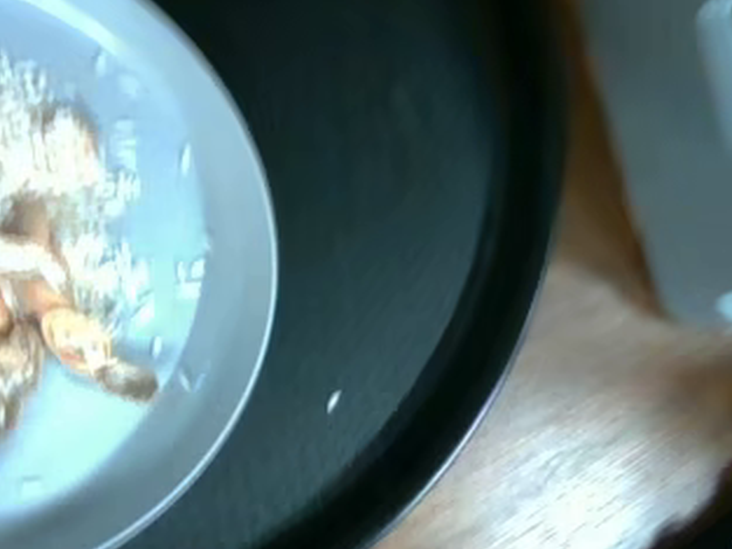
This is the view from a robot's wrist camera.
### Pixel (256, 68) closer than pixel (529, 372)?
Yes.

### Estimate the camera's range to pixel (368, 300).
Somewhere near 0.283m.

### Is pixel (176, 223) nearer to the point the photo was taken from than pixel (454, 99)?
Yes.

### Tell me the distance between the camera and pixel (181, 8).
The depth is 0.264m.

### How far apart are pixel (368, 300) and pixel (181, 8) in real space, point to point?
0.115m or so.

### Let me check the distance from pixel (155, 71) to pixel (454, 99).
My estimate is 0.111m.

